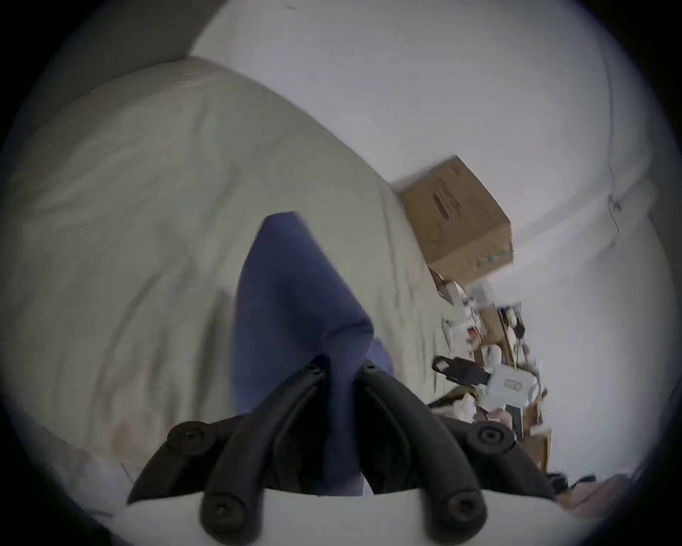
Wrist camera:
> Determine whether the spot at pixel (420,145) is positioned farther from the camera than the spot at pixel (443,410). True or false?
True.
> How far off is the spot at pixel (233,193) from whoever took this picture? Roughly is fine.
Somewhere near 12 inches.
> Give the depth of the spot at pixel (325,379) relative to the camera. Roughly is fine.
That's 3 inches.
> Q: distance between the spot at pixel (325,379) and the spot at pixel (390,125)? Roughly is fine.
That's roughly 46 inches.
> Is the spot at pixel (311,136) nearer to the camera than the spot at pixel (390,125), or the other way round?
The spot at pixel (311,136) is the nearer one.
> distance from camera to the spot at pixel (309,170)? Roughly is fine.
I'd say 21 inches.
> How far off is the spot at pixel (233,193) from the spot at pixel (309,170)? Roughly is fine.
About 12 inches, straight-line.
